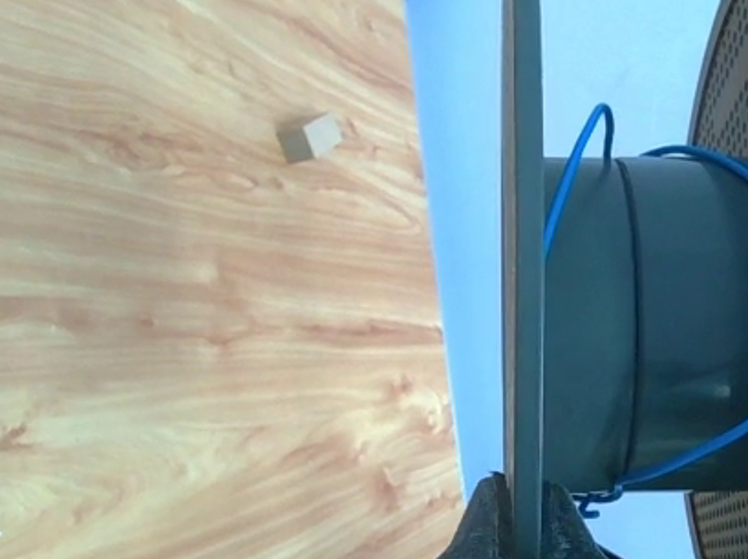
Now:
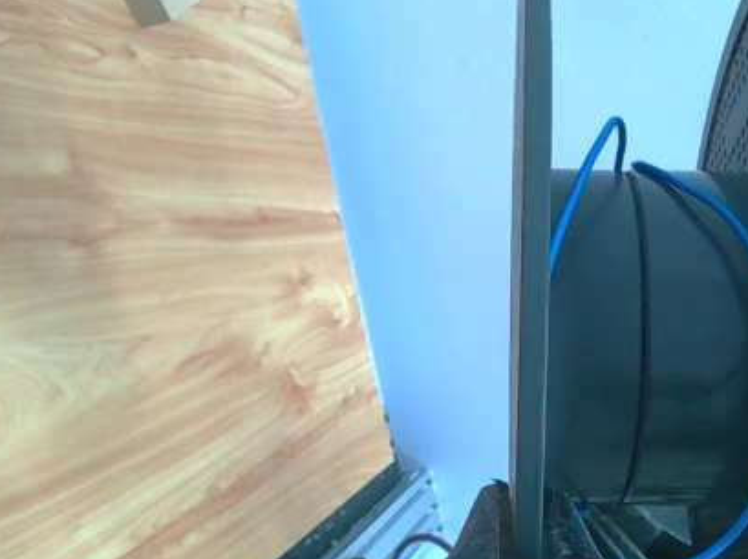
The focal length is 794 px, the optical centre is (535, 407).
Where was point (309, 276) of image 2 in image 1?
[409, 384]
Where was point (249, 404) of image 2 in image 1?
[343, 497]
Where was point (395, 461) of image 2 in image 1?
out of view
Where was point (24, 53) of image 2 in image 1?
[194, 183]
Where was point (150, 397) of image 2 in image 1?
[259, 482]
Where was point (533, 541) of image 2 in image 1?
on the gripper
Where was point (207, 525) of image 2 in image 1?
out of view
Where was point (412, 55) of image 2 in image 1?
hidden
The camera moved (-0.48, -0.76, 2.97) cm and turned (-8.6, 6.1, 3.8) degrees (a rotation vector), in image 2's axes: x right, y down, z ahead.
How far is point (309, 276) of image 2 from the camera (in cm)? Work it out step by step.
Same point in image 1: (409, 384)
Lens distortion: small
Without the rotation = (409, 384) rotated by (8.6, -6.1, -3.8) degrees = (312, 273)
Disparity in x = 312 - 309 = 3 px, too small to triangulate
Depth by eye ≈ 71.0 cm
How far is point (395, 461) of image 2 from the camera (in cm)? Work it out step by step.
Same point in image 1: out of view, so can't triangulate
Depth by eye ≈ 87.8 cm
